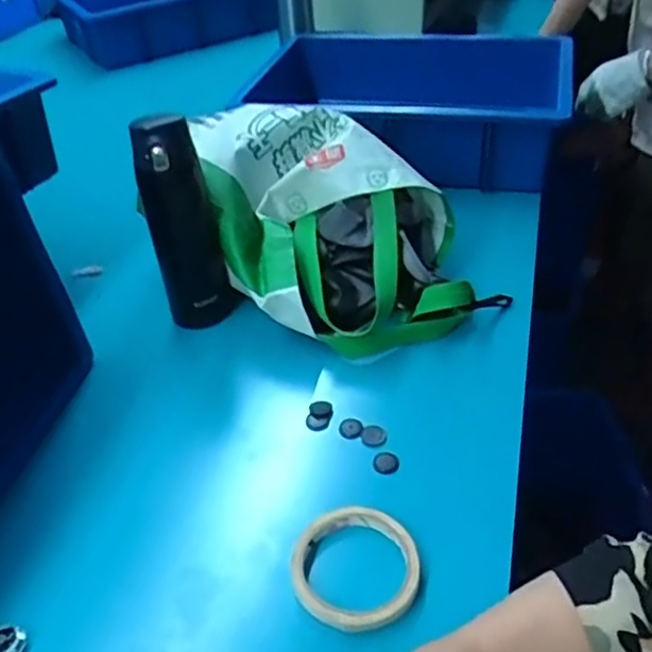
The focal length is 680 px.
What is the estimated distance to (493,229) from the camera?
2.576 ft

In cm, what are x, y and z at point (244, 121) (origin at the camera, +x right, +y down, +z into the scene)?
(-8.7, -21.8, 72.1)

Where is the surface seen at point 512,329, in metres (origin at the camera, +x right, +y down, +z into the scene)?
(0.188, 0.004, 0.686)

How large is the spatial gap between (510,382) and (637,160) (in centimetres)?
55.2

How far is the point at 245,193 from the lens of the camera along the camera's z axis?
685 millimetres

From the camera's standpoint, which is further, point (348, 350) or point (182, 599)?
point (348, 350)

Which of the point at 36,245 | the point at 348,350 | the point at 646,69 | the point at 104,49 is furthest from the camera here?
the point at 104,49

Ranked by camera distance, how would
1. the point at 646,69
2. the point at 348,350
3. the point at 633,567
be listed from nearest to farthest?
the point at 633,567 → the point at 348,350 → the point at 646,69

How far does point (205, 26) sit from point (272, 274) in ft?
2.689

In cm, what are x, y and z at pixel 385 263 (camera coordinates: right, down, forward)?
(5.7, -6.0, 64.8)

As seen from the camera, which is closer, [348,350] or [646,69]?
[348,350]

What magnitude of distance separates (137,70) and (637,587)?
1259mm

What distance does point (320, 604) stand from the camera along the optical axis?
0.462m

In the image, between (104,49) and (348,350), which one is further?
(104,49)

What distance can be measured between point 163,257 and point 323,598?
0.362m

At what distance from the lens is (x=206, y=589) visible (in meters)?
0.487

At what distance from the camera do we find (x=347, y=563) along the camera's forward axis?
48.8 cm

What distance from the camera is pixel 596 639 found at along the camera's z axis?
15.59 inches

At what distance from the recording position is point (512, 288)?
2.344 ft

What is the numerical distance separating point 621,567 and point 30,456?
52.8 centimetres

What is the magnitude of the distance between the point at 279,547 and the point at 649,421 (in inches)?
41.56

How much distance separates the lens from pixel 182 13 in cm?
123.0

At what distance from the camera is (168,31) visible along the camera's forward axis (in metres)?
1.250
